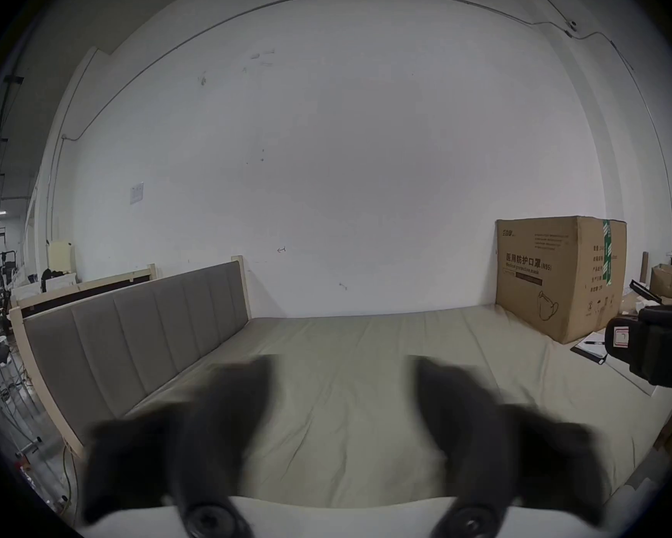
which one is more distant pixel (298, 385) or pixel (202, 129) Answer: Pixel (202, 129).
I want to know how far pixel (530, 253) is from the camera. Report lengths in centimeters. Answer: 74.4 centimetres.
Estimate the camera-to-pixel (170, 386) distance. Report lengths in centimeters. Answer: 53.8 centimetres.
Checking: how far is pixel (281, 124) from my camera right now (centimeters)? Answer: 107.4 centimetres.
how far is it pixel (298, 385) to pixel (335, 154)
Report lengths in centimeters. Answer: 108.2 centimetres.
